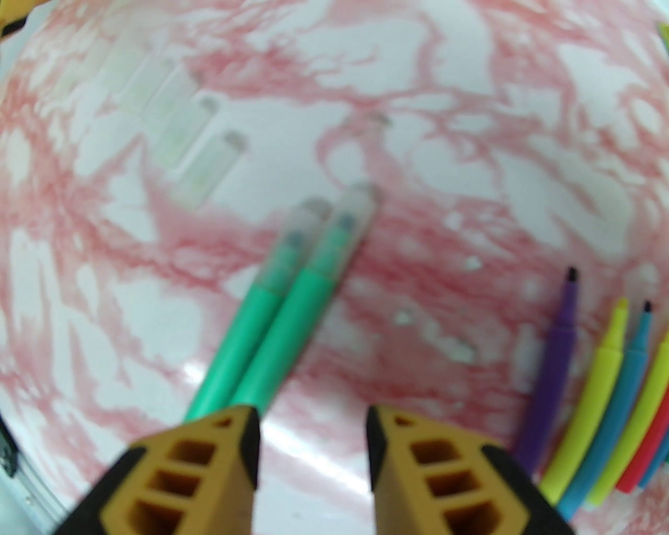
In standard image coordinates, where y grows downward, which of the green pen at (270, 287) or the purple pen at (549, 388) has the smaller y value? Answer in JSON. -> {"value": "the green pen"}
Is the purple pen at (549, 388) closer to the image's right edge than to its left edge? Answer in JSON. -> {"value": "yes"}
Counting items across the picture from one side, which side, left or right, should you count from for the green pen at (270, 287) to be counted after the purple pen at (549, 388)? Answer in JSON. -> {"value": "right"}
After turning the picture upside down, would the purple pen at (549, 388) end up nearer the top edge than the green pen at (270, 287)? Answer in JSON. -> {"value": "yes"}
